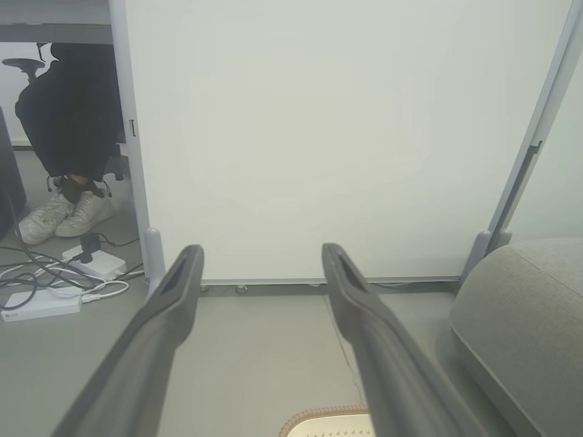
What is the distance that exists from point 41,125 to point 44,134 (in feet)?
0.103

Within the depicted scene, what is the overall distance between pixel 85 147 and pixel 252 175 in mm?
810

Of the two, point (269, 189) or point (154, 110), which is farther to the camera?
point (269, 189)

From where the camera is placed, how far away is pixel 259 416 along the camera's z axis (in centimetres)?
56.4

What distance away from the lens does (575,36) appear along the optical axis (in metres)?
0.705

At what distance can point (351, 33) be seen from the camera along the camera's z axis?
0.625 meters

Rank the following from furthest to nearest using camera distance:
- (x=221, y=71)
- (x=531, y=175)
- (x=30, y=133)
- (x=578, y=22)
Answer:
(x=30, y=133)
(x=531, y=175)
(x=578, y=22)
(x=221, y=71)

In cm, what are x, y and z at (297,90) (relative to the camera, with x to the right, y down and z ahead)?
(1.3, -27.7, 65.1)

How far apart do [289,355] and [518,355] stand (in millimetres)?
453

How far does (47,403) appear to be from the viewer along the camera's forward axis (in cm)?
52.3

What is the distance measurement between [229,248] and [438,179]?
1.902 ft

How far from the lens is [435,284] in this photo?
1037 mm

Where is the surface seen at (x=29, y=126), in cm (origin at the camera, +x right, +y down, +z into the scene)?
(-99.0, -35.2, 103.1)

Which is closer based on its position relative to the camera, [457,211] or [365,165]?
[365,165]

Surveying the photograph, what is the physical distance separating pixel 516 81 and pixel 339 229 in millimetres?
543

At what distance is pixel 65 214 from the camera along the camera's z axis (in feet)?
3.659

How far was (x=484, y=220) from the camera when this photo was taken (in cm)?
89.3

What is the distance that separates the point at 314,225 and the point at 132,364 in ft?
2.454

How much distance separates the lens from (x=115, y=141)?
3.782 ft

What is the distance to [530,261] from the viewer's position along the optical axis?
1.828 feet

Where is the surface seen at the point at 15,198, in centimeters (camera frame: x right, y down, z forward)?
(-126.3, -9.4, 123.2)

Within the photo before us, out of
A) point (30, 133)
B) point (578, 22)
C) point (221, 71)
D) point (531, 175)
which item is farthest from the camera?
point (30, 133)

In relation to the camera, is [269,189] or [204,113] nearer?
[204,113]
